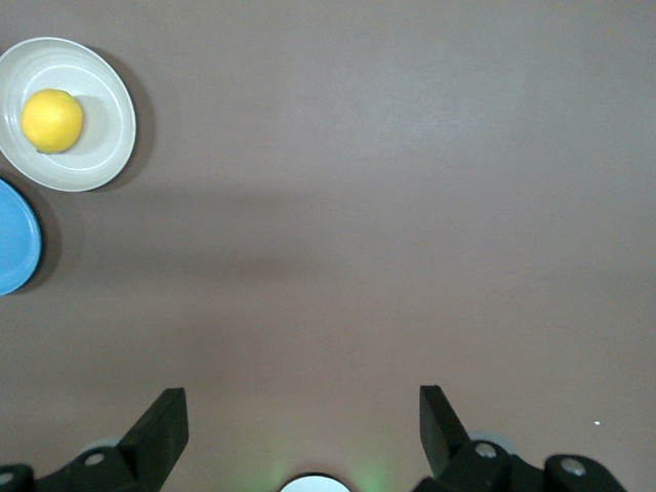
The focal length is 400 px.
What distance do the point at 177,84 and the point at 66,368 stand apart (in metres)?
0.488

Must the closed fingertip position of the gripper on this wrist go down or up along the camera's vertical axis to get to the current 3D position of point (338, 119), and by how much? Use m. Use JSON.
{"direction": "up", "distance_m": 0.238}

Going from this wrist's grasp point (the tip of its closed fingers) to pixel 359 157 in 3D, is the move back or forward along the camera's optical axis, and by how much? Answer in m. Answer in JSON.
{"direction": "forward", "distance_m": 0.400}

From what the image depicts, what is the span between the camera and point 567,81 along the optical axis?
0.538m

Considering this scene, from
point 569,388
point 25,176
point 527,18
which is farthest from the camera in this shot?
point 569,388

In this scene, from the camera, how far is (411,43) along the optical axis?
52.9 centimetres

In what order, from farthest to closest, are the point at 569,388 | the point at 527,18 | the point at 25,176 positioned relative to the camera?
the point at 569,388 > the point at 25,176 > the point at 527,18

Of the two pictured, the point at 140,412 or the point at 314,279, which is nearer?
the point at 314,279

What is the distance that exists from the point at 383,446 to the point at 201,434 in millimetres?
310

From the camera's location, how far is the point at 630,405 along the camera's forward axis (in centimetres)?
65.2

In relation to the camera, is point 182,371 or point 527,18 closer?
point 527,18

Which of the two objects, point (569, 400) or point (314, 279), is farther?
point (569, 400)

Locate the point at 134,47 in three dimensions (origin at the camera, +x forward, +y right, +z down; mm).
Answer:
(532, -265, -271)

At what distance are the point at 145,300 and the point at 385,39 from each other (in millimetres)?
520

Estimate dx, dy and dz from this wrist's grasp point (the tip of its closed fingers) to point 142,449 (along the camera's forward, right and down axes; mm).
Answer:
(-49, -44, -1)

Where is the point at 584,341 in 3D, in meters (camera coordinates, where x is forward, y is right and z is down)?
(0.627, 0.405, 0.150)

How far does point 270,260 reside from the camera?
0.599 metres

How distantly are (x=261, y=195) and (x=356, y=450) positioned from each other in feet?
1.498

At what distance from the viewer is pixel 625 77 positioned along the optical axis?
0.536 m

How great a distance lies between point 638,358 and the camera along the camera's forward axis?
2.076 feet

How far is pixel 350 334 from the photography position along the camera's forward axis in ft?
2.052

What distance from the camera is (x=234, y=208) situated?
58.2 cm

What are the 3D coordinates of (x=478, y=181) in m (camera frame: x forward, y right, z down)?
(0.570, 0.213, -0.095)

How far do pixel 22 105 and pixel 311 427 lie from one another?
2.121ft

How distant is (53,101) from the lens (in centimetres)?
49.3

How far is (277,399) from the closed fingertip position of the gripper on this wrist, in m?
0.529

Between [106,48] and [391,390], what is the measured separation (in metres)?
0.655
